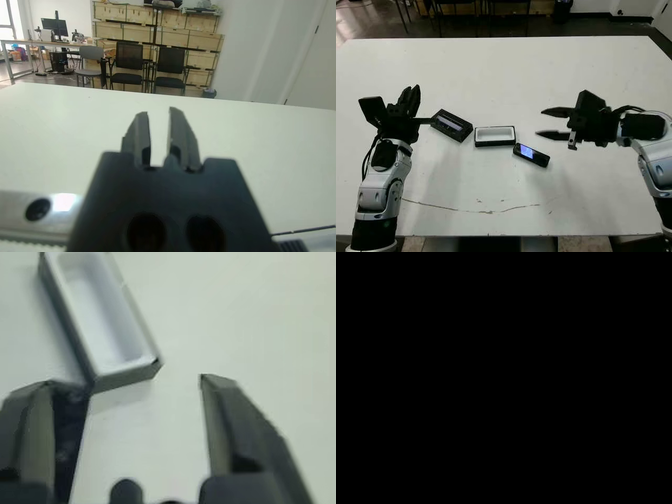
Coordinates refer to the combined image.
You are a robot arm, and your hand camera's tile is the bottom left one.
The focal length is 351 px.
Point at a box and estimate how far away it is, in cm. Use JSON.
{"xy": [98, 319], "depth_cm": 24.6}
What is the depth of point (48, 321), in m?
0.239
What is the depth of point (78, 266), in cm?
24.8
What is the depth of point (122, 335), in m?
0.235
